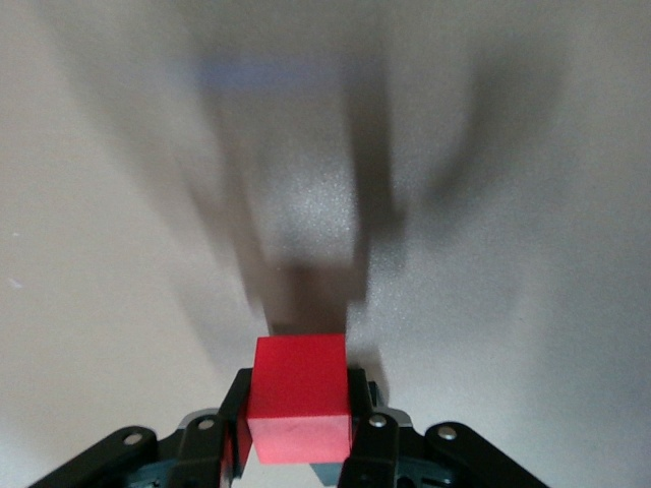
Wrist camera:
### Work out how far the red cube at x=300, y=398 is from point x=593, y=297. Reply in plain English.
Close to 12 cm.

### Looking from the camera, how much further away is the red cube at x=300, y=398 than point x=370, y=28? Reply in plain English.
Around 3 cm deeper.

### What's the range from the camera to point x=593, y=297? Reply in plain English.
16 cm.

### What's the depth to point x=222, y=409? Reply in plain English.
Depth: 13 cm.

